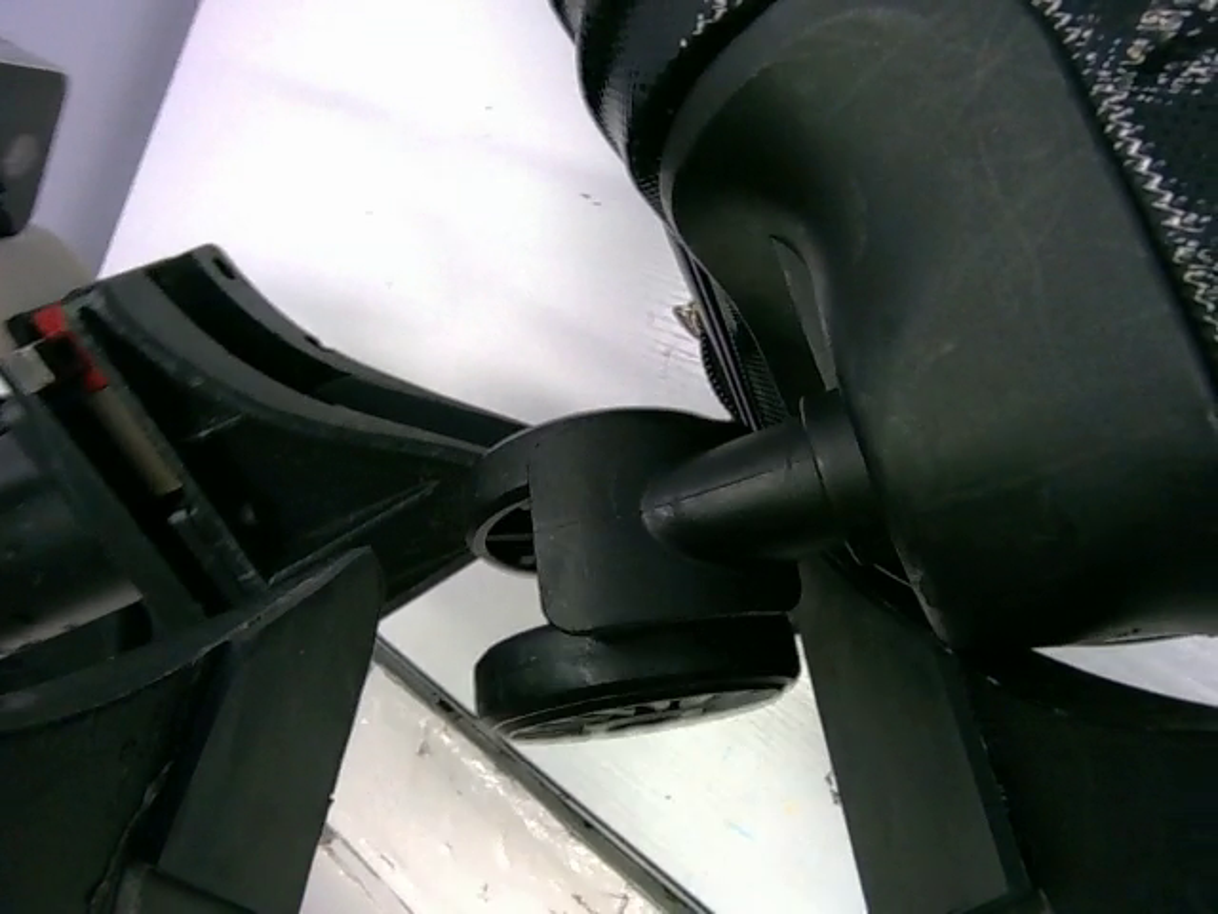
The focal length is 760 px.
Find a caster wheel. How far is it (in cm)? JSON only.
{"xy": [638, 678], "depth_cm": 10.9}
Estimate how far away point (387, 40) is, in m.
0.421
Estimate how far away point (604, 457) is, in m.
0.119
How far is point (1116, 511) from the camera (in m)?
0.068
